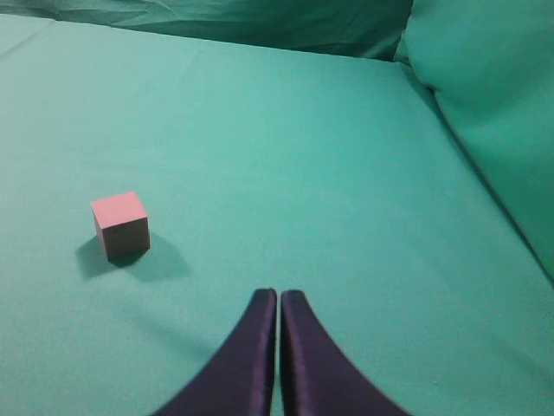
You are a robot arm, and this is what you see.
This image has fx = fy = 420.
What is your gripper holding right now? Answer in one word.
Nothing
How far from the camera would you say pixel (351, 250) is? [cm]
around 32.1 cm
Could you estimate how far pixel (472, 200) is from the camera? [cm]
around 38.2 cm
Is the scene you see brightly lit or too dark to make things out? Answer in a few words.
Brightly lit
how far pixel (328, 172) from the cube block at (119, 224)
[cm]
around 19.7 cm
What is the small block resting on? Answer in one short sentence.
The block is resting on a green surface.
